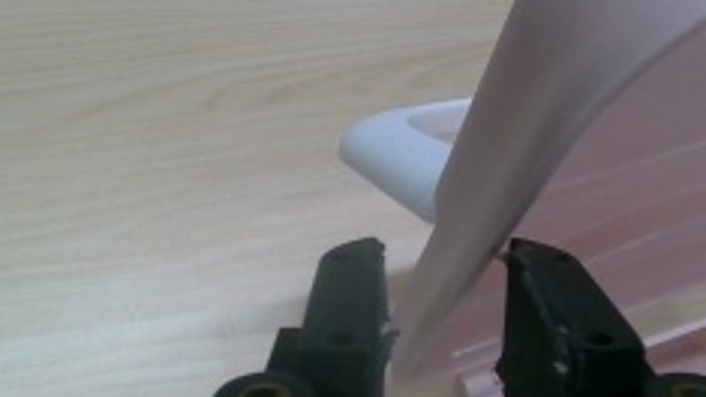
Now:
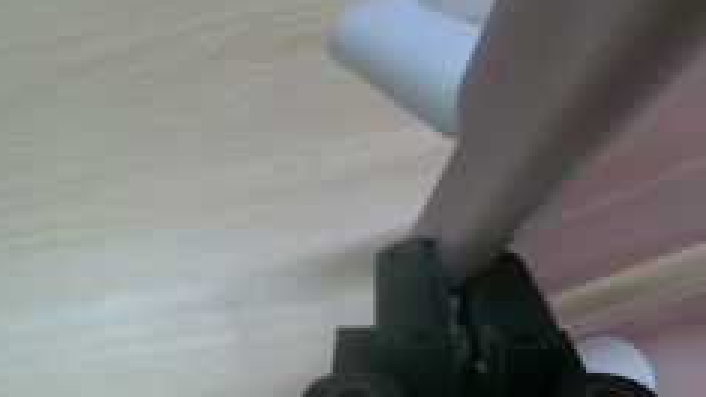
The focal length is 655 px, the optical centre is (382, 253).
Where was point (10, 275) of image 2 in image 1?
[12, 304]
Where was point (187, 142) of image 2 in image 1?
[181, 183]
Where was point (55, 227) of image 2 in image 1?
[56, 259]
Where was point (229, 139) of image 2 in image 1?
[220, 181]
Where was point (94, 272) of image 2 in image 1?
[92, 302]
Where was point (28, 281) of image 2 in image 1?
[29, 310]
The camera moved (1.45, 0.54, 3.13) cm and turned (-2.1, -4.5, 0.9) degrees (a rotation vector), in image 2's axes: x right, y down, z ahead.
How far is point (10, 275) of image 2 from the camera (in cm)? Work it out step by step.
Match in image 1: (12, 304)
Lens distortion: small
Without the rotation = (12, 304) rotated by (2.1, 4.5, -0.9) degrees = (78, 284)
Disparity in x = 78 - 10 = 68 px
Pixels from centre = 78 - 382 = -304 px
Depth = (focal length * move right - pixels from centre * move ahead) / disparity = (655 * 1.45 - (-304) * 3.13) / 68 = (949.75 - (-951.52)) / 68 = 1901.27 / 68 = 28.0 cm
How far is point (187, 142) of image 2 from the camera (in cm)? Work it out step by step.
Match in image 1: (181, 183)
Lens distortion: small
Without the rotation = (181, 183) rotated by (2.1, 4.5, -0.9) degrees = (234, 163)
Disparity in x = 234 - 187 = 47 px
Pixels from centre = 234 - 382 = -148 px
Depth = (focal length * move right - pixels from centre * move ahead) / disparity = (655 * 1.45 - (-148) * 3.13) / 47 = (949.75 - (-463.24)) / 47 = 1412.99 / 47 = 30.1 cm
